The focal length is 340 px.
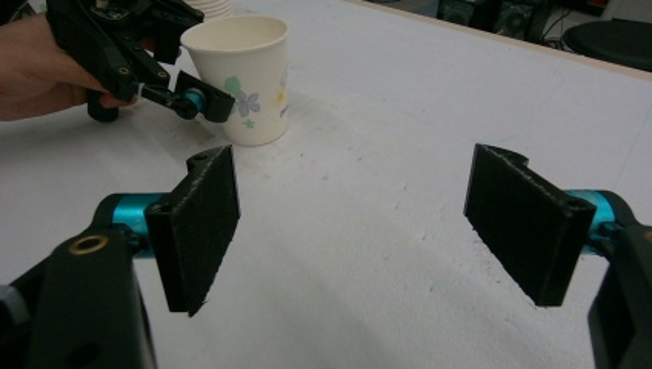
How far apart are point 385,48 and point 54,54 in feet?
1.026

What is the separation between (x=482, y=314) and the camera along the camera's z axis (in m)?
0.165

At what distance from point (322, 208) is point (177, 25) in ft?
0.605

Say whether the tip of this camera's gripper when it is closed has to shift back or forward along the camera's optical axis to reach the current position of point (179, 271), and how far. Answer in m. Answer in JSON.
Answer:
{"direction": "back", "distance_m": 0.038}

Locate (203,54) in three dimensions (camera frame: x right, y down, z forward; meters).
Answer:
(-0.078, -0.083, 0.213)

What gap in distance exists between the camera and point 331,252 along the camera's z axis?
193 millimetres

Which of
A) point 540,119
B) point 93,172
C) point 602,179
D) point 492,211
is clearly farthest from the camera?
point 540,119

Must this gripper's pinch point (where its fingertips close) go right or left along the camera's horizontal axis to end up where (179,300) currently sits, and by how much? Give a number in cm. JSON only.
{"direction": "left", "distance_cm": 4.2}

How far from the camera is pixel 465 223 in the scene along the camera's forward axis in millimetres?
205

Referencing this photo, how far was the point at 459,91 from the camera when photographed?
31.7 centimetres

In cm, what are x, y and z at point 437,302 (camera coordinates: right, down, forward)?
(5.7, 6.0, 17.0)

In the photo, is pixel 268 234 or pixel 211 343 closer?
pixel 211 343

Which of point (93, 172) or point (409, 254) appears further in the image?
point (93, 172)

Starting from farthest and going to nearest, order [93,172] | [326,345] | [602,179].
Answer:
[93,172]
[602,179]
[326,345]

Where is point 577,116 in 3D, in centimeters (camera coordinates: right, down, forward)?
(21.4, -5.8, 28.2)

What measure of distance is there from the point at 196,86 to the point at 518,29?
65.07 inches

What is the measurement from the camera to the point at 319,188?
9.09 inches

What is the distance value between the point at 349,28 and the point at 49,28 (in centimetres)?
32.2

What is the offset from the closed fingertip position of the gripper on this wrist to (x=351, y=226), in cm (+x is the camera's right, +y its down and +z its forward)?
(0.7, 2.0, 9.4)

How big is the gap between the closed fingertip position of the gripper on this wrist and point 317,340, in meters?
0.083

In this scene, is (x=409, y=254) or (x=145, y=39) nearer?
(x=409, y=254)

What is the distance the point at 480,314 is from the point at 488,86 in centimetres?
23.7

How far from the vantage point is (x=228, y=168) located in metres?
0.108

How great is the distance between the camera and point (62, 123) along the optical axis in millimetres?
300

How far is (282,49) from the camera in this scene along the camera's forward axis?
22.7cm

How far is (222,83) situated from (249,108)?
0.025 metres

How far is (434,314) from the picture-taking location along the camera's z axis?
0.543ft
